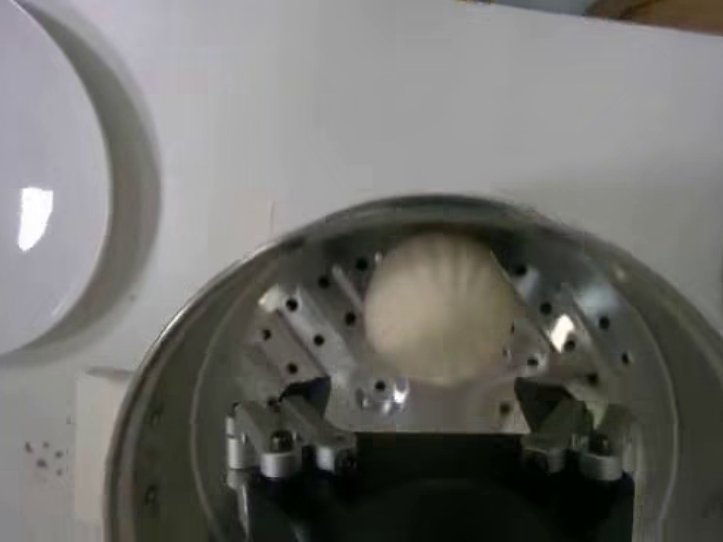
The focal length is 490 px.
Question: What is the depth value of the bun near (436,305)? I need it in cm.
Answer: 21.5 cm.

Question: Distance of pixel (460,460) relative to the bun near (436,305)? I need it in cm.
Answer: 7.7 cm.

Question: Is the distance from the camera to pixel (466,140) greater than the distance to pixel (371,368)? Yes or no?
Answer: Yes.

